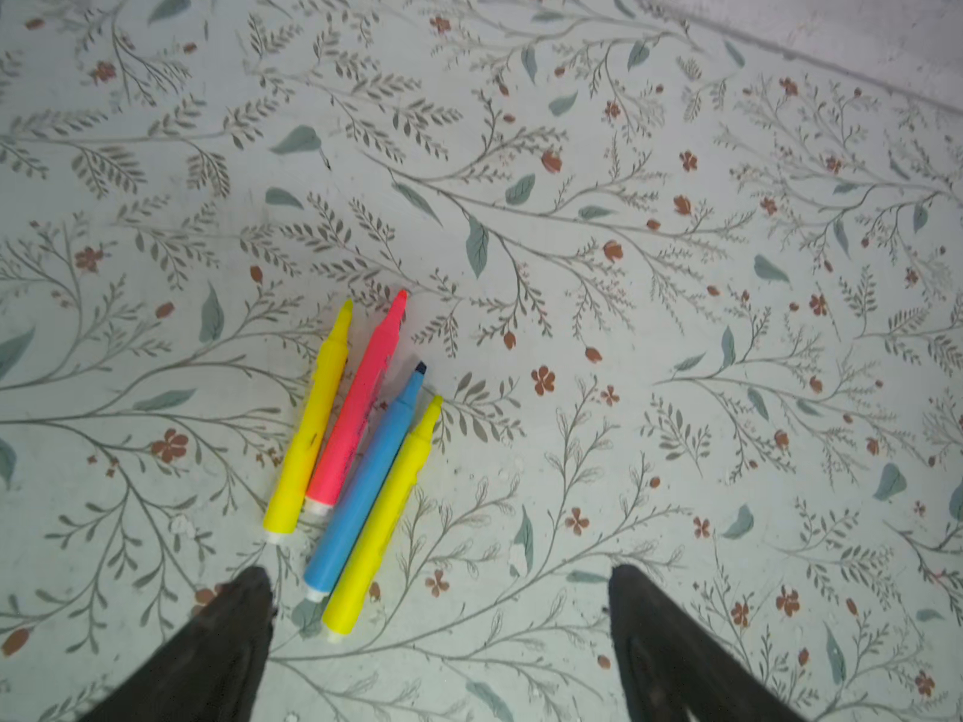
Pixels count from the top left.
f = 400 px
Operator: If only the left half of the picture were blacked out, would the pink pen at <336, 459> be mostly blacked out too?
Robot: yes
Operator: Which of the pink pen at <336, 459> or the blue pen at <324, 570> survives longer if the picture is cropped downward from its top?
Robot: the blue pen
